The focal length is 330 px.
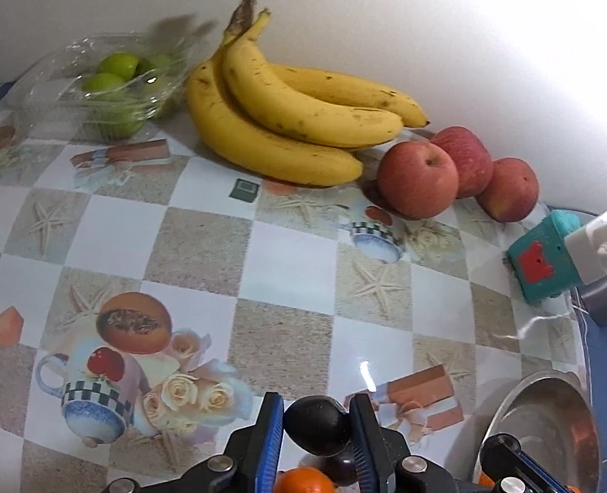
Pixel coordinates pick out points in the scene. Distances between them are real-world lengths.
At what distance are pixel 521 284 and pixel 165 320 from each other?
1.121 feet

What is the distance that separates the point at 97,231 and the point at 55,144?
13.1 centimetres

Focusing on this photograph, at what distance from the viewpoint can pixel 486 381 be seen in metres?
0.226

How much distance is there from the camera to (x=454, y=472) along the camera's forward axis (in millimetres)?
181

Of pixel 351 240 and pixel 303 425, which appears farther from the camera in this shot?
pixel 351 240

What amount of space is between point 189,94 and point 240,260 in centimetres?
14.9

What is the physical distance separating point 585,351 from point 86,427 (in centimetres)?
52.1

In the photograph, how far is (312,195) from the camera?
0.271 metres

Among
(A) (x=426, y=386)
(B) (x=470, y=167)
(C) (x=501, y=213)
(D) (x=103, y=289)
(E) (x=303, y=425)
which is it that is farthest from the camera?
(C) (x=501, y=213)

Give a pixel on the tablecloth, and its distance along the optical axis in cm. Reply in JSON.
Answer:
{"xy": [286, 281], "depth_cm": 22.2}

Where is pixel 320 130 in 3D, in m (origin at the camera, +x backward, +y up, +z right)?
(-0.240, 0.090, 0.012)

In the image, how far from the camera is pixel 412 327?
0.232 meters

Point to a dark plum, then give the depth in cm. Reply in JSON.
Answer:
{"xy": [315, 432], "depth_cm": 9.9}

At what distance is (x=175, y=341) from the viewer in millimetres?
184

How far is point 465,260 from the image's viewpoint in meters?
0.286

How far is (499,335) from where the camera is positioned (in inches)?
10.01

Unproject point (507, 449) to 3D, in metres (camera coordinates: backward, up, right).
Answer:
(-0.116, -0.095, 0.103)

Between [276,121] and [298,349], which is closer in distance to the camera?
[298,349]

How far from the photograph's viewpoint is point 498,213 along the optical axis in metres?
0.329
